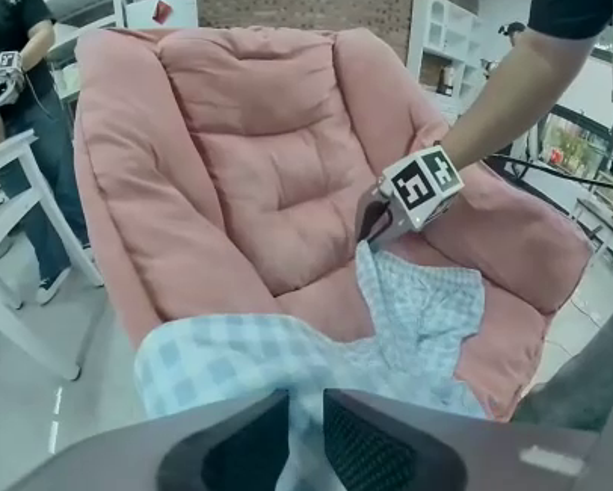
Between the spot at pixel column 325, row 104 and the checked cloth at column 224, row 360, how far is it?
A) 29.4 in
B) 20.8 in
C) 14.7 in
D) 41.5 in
B
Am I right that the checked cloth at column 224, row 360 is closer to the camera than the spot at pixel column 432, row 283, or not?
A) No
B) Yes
B
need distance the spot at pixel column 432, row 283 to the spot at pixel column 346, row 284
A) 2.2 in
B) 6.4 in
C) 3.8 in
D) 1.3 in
B
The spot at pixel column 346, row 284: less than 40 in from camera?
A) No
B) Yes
B
